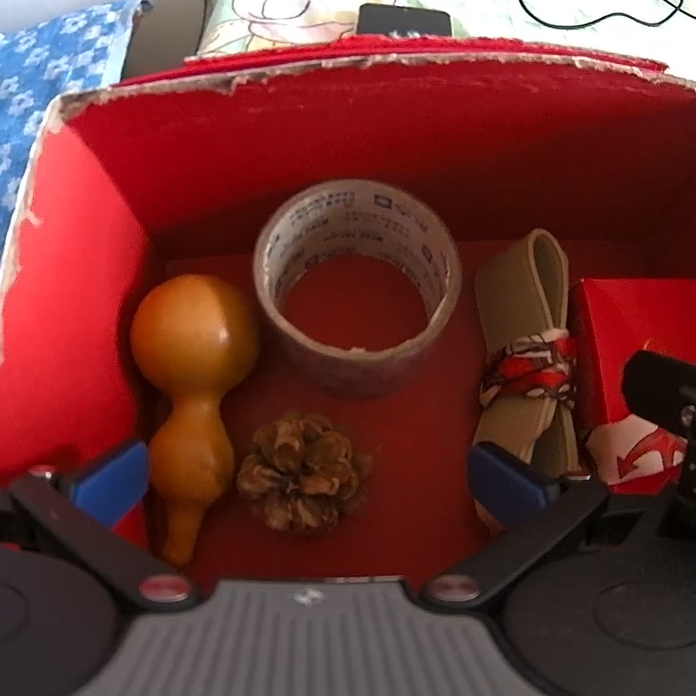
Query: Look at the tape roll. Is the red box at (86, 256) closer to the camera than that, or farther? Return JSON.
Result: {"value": "closer"}
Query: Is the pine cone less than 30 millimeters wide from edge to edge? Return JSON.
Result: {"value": false}
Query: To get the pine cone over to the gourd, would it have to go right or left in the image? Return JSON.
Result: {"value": "left"}
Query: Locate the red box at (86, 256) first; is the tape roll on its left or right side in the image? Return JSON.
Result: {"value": "right"}
